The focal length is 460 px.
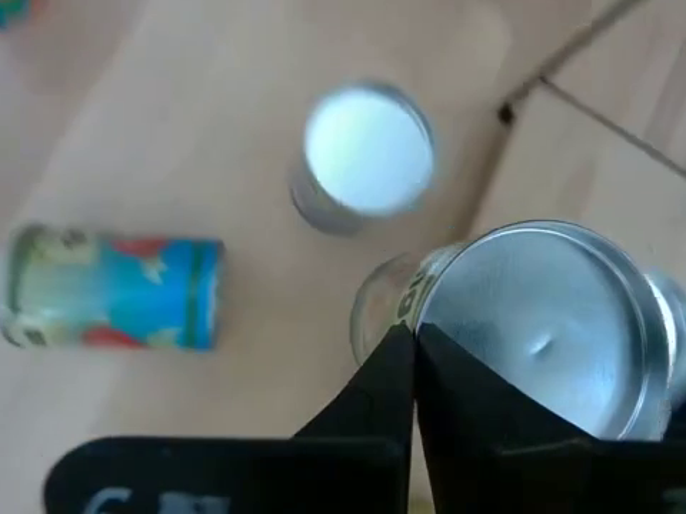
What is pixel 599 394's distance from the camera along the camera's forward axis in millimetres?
121

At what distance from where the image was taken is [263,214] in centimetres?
31.3

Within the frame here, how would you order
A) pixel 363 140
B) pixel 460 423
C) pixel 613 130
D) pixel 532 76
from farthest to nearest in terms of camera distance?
pixel 532 76 → pixel 613 130 → pixel 363 140 → pixel 460 423

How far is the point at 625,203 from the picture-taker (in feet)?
1.048

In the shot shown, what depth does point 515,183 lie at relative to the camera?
0.993ft

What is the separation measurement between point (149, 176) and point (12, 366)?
0.138m

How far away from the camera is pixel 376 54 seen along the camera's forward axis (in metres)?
0.332

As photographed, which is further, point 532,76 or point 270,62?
point 532,76

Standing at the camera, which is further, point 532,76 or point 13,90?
point 532,76

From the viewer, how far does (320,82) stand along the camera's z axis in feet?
1.062

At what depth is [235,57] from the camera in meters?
0.313

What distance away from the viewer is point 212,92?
0.309 m

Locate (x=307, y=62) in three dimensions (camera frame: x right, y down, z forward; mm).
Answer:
(-24, -135, 322)

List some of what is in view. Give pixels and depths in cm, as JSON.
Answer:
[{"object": "silver-top can", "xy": [556, 336], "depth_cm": 12.0}]

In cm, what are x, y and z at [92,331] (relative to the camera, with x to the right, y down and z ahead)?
(-12.4, 3.7, 23.5)

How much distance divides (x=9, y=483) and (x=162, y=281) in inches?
6.45

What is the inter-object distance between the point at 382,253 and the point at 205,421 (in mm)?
162

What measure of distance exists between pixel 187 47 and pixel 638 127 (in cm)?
35.8
